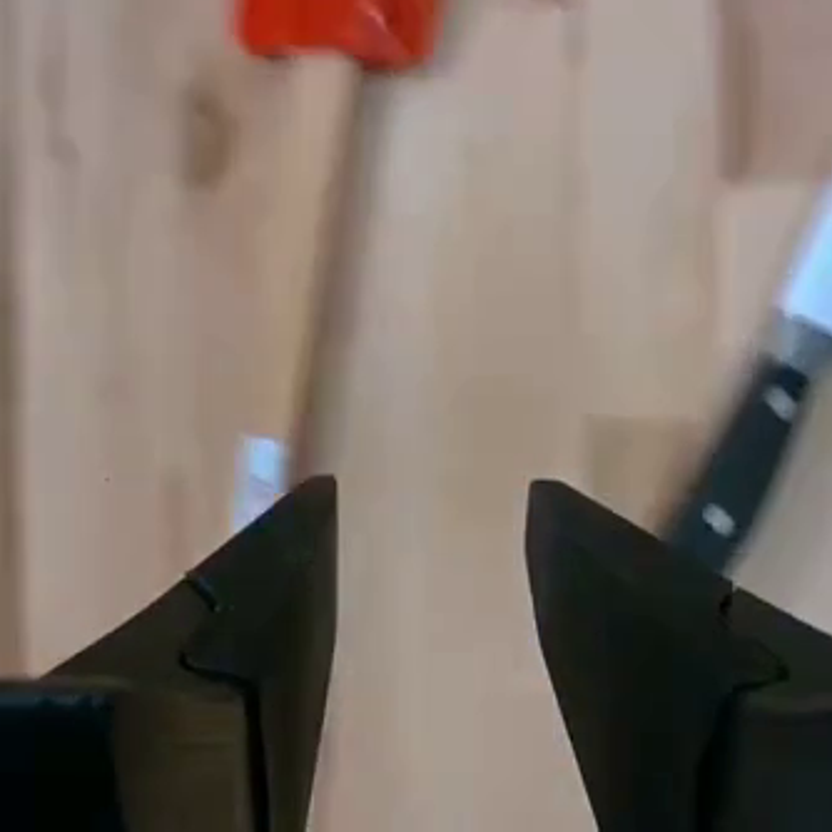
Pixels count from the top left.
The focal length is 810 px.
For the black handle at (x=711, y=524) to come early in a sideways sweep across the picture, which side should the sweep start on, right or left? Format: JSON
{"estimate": "right"}

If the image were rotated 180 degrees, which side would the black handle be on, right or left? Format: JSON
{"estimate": "left"}

